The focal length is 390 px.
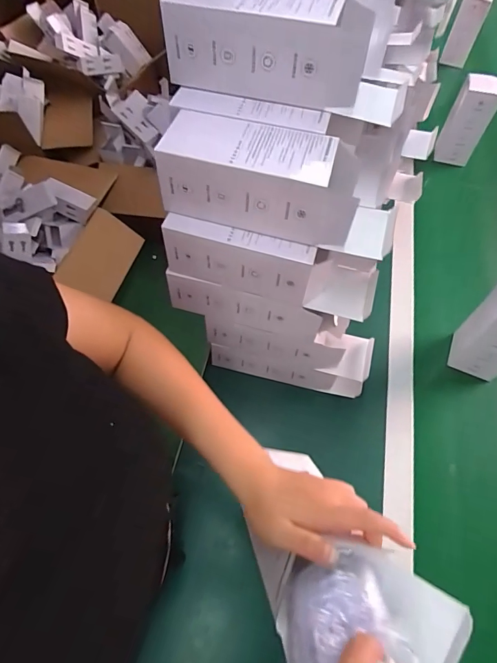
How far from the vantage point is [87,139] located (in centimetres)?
171.4

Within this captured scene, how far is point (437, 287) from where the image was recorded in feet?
3.071

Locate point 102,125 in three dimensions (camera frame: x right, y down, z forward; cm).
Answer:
(-54.3, -76.6, 145.3)

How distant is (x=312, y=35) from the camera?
13.32 inches

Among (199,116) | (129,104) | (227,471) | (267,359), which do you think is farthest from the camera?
(129,104)

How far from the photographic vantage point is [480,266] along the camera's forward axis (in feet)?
2.911

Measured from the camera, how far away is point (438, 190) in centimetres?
85.8

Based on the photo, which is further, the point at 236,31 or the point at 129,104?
the point at 129,104

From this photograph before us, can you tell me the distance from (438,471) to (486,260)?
1.741 ft

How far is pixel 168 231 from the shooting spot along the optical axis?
1.343 ft

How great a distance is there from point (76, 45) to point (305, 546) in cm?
209.7

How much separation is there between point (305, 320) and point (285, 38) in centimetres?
27.7

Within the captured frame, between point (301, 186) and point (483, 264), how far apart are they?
72.5cm

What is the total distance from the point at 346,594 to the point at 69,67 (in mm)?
2094

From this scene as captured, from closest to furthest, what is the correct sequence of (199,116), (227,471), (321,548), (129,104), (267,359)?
(321,548) → (227,471) → (199,116) → (267,359) → (129,104)

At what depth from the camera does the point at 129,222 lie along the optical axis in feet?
4.772

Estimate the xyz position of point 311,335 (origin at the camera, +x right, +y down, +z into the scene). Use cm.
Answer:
(7.9, 0.5, 48.7)

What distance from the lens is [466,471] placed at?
22.98 inches

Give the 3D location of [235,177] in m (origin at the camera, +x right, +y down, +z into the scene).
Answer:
(-0.012, -0.141, 0.356)

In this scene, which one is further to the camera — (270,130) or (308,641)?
(270,130)

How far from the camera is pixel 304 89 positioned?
37.7 cm

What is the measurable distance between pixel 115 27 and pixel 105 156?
30.58 inches

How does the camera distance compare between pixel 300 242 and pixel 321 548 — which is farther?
pixel 300 242
